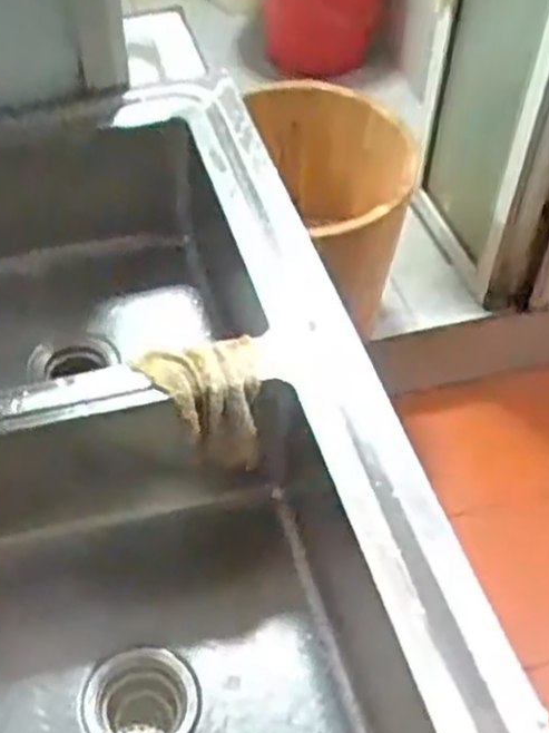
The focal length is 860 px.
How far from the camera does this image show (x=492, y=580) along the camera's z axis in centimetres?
144.3

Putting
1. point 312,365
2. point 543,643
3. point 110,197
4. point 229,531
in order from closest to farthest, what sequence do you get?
point 312,365 < point 229,531 < point 110,197 < point 543,643

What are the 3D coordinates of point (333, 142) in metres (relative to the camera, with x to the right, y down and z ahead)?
(0.090, -0.352, 1.407)

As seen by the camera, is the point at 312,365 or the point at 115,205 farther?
the point at 115,205

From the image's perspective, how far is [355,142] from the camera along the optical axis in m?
1.391

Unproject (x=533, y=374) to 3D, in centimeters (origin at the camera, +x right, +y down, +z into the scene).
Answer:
(48.1, 1.9, 167.4)

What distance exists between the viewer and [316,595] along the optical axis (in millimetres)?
838

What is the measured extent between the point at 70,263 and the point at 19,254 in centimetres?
6.5

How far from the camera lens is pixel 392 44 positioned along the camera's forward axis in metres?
1.784

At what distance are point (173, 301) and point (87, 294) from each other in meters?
0.112

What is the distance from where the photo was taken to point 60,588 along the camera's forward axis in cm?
85.4

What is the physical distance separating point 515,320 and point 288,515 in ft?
2.878

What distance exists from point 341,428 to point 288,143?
0.819 metres

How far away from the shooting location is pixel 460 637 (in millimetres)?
626

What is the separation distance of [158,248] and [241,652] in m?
0.499

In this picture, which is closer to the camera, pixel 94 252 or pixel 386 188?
pixel 94 252

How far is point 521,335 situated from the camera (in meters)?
1.637

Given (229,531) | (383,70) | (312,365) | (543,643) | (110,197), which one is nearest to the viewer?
(312,365)

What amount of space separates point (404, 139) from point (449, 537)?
0.814 meters

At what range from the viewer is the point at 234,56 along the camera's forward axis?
2.145 metres

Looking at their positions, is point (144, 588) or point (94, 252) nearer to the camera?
point (144, 588)

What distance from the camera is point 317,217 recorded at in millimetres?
1565

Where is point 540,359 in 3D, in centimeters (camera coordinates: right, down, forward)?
(49.6, -1.0, 168.4)
